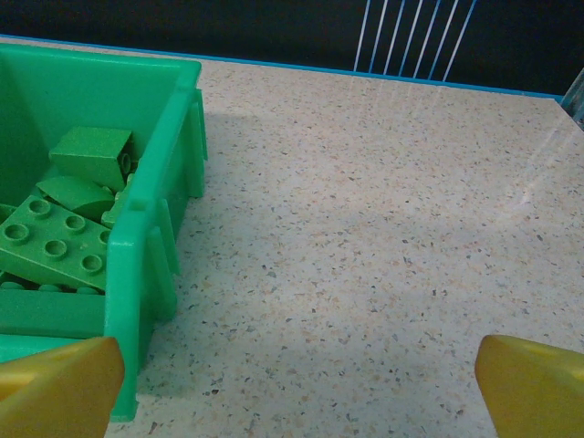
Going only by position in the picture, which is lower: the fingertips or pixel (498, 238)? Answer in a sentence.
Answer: In the picture, the fingertips appear lower than pixel (498, 238).
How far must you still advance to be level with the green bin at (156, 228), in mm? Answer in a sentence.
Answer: Measured along the approach axis, the fingertips are short of the green bin at (156, 228) by 48 mm.
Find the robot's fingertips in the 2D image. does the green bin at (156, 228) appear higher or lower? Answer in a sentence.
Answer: The green bin at (156, 228) is higher in the 2D image.
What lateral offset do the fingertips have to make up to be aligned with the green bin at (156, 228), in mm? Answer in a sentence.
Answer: The arm's lateral step to align the jaws with the green bin at (156, 228) is 52 mm left.
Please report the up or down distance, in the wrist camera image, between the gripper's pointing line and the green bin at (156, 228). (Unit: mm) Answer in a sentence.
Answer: On the wrist cam picture, the green bin at (156, 228) is away from where the fingers aim, vertically, by 12 mm up.
